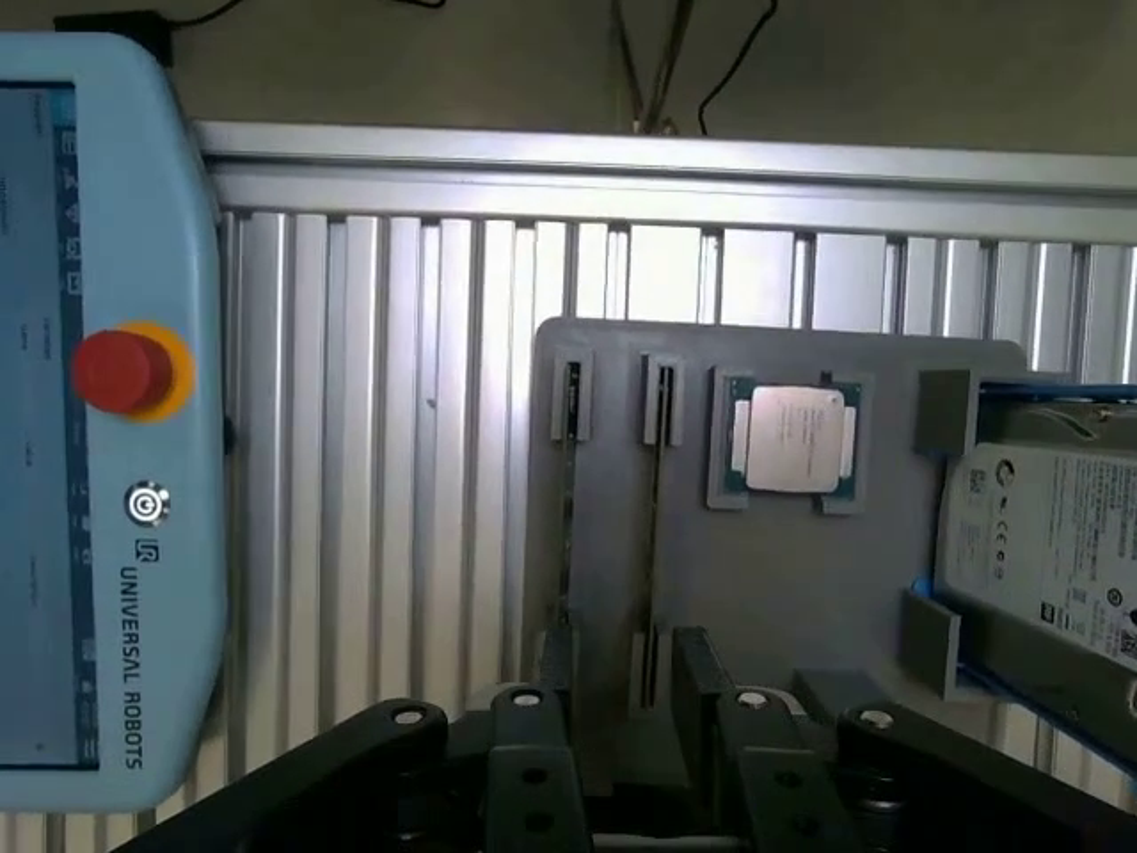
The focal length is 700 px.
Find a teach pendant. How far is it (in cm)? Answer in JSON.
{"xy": [87, 409], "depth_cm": 25.8}
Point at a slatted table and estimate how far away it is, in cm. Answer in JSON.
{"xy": [389, 445], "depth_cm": 30.2}
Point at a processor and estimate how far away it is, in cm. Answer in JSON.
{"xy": [793, 441], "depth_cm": 27.9}
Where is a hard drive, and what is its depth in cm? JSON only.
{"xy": [1049, 553], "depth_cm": 22.5}
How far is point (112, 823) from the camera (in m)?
0.31
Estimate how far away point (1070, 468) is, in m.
0.22
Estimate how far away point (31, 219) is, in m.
0.26
